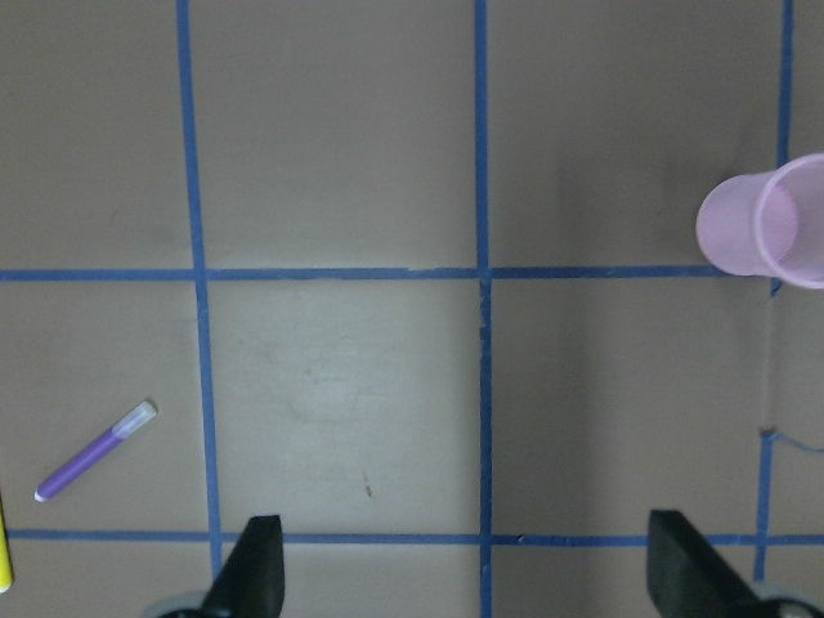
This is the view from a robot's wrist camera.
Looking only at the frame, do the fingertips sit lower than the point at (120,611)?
No.
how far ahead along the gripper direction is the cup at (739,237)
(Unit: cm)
It's 27.1 cm.
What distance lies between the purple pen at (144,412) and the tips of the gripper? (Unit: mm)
Something like 436 mm.
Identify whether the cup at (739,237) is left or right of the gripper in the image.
Right, no doubt.
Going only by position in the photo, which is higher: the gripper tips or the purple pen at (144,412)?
In the photo, the purple pen at (144,412) appears higher than the gripper tips.
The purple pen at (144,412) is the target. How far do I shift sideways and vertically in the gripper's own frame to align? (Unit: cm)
Go 25.0 cm left and 7.1 cm down.
